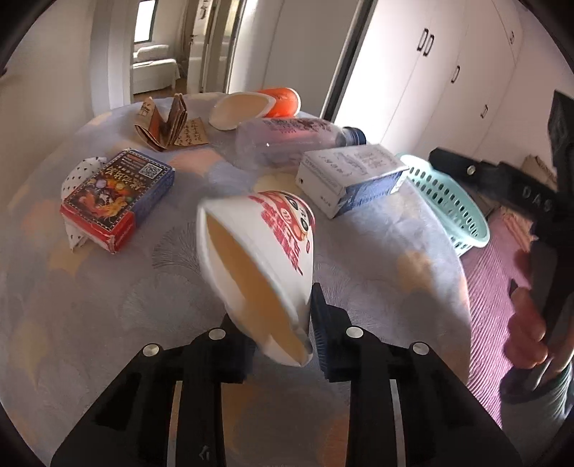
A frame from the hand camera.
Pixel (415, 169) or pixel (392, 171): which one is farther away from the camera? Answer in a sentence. Pixel (415, 169) is further away.
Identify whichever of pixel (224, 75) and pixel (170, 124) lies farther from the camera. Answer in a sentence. Pixel (224, 75) lies farther out.
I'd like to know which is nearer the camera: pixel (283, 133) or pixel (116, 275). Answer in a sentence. Pixel (116, 275) is closest.
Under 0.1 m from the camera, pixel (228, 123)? No.
